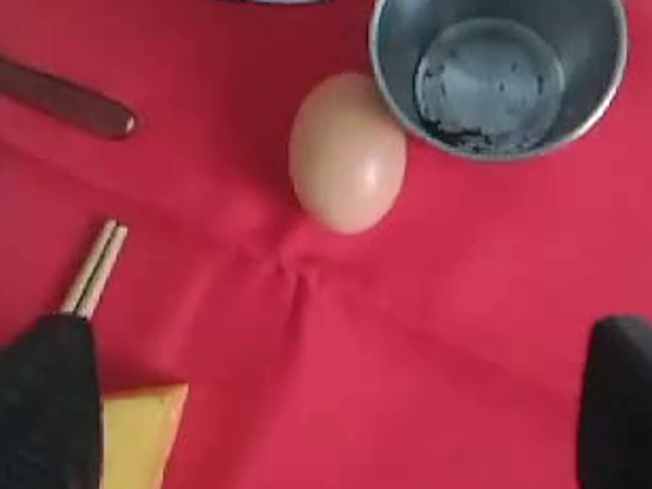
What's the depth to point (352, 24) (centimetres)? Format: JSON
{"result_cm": 39.7}
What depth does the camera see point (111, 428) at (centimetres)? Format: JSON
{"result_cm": 36.8}
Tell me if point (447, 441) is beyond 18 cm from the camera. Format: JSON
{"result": true}
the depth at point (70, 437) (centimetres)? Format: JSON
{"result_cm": 11.0}
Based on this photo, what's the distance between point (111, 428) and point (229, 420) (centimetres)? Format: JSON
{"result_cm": 4.7}
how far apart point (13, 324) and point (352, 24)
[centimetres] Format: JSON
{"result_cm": 17.3}
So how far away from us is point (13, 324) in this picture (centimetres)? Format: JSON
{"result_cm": 40.7}
